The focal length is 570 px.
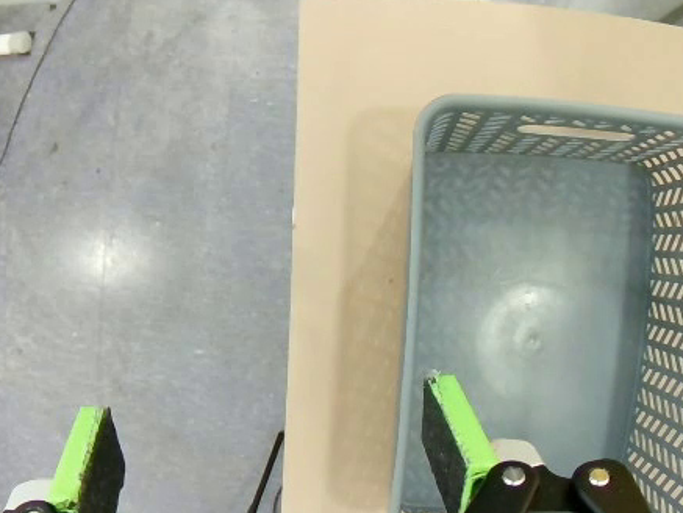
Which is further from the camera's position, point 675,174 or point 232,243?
point 232,243

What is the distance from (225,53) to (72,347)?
83.8 centimetres

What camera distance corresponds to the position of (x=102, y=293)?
4.317 feet

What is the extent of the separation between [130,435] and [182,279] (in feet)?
1.426

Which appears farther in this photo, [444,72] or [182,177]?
[182,177]

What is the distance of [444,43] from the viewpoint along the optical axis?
1.372 ft

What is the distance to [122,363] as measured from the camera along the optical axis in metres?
1.319

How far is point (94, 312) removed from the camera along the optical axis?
4.320 ft

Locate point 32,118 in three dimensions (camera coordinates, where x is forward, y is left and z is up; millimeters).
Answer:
(1316, 819, 367)

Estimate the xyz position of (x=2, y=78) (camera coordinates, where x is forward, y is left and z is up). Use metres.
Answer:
(1.319, 0.936, 0.493)

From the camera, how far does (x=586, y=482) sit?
0.320ft

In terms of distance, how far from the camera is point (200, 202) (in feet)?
4.278

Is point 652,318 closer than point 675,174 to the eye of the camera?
No

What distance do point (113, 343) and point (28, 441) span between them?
1.349 feet

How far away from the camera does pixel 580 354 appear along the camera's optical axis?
0.417 meters

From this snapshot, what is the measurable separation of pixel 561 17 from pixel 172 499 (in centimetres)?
137.7

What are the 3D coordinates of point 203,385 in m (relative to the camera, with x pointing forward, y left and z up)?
(1.316, 0.328, -0.314)

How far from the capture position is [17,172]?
131.8 cm

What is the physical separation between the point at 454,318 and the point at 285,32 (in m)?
1.073

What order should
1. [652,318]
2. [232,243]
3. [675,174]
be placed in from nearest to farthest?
[675,174], [652,318], [232,243]

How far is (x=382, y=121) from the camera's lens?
1.382ft

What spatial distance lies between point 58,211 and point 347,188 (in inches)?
45.28

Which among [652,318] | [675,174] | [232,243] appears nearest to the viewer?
[675,174]
